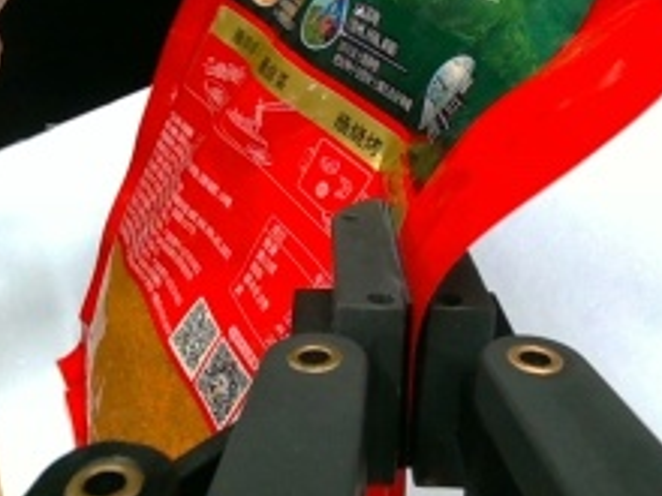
(1) Does the spot at (109,455) lie farther from the camera than the spot at (633,202)? True or false?
Solution: false
(2) Could you estimate how far the spot at (461,386) is from the camera?
Solution: Estimated at 0.082 m.
(3) At what distance from the camera does the spot at (31,461) appear?
Solution: I'd say 0.202 m.
(4) Next, the distance between the spot at (633,202) and the spot at (473,386).
Solution: It's about 0.183 m.
(5) Tell me how much more distant the spot at (513,269) is than the spot at (473,386).
Solution: by 0.144 m
(6) Could you estimate how far the spot at (654,112) is from the camera?
Solution: Estimated at 0.268 m.
